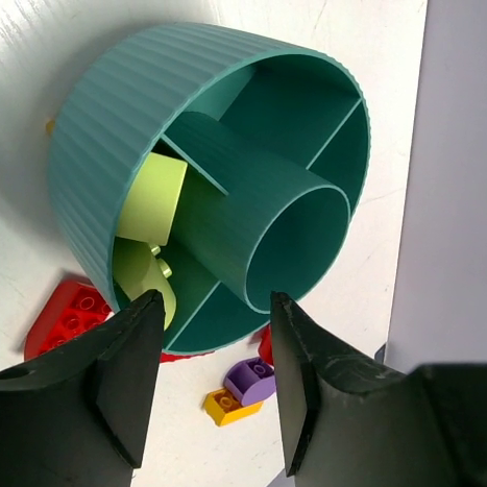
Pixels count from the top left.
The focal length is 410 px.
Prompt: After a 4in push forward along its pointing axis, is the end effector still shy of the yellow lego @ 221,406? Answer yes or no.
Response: No

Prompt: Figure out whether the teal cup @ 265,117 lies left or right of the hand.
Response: The answer is right.

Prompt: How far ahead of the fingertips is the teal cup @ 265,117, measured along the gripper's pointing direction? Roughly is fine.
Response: The teal cup @ 265,117 is 11cm ahead.

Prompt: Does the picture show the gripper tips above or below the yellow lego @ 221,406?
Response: The gripper tips appear above the yellow lego @ 221,406 in the picture.

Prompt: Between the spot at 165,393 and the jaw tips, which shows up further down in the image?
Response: The spot at 165,393 is further down in the image.

